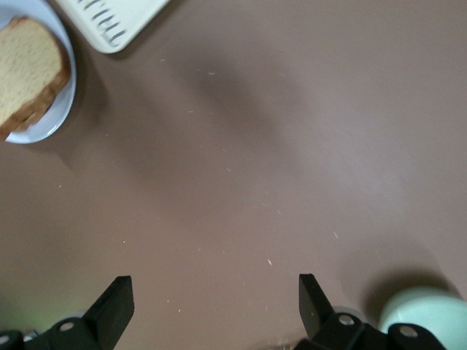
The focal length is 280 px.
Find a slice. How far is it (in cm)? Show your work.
Pixel: (34, 62)
Edges: (35, 20), (35, 122)
Size in pixels = 122 - 20 = 102 px
Real size ≈ 13.6 cm
Distance from the camera = focal length × real size / size in pixels = 280 × 13.6 / 102 = 37.3 cm
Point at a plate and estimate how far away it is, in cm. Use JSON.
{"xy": [51, 124], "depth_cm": 41.2}
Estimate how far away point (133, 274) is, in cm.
49.4
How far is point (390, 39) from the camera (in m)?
0.331
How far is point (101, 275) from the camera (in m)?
0.508
